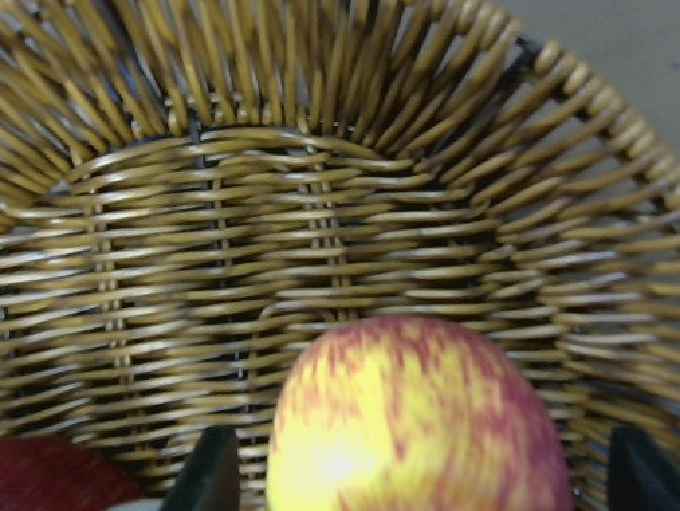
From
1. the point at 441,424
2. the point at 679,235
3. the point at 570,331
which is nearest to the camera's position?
the point at 441,424

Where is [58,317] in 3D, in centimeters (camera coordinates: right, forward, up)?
(-8.3, 18.8, -1.8)

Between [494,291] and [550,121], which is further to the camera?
[494,291]

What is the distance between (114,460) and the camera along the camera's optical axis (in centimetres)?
18.7

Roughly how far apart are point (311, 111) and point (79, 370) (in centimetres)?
10.5

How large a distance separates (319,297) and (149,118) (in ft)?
0.224

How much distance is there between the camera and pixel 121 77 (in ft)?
0.539

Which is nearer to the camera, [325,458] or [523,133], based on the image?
[325,458]

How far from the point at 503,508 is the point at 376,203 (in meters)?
0.088

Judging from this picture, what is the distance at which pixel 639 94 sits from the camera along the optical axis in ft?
0.544

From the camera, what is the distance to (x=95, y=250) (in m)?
0.182

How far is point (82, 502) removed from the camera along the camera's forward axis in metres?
0.154

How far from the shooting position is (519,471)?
0.401ft

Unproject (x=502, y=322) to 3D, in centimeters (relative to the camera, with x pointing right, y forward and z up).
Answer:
(4.7, 18.0, -1.9)

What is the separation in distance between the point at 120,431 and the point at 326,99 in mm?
116

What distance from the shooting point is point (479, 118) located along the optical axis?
15.9cm

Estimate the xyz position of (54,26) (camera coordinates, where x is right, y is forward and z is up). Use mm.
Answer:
(-68, 152, 55)

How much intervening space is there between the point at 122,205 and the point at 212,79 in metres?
0.044

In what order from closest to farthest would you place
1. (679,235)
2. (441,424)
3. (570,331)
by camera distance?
(441,424), (679,235), (570,331)

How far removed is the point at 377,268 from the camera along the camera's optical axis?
0.583 ft

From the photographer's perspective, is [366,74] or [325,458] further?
[366,74]

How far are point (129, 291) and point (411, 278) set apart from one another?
0.081 m

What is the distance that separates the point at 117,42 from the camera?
0.513 feet
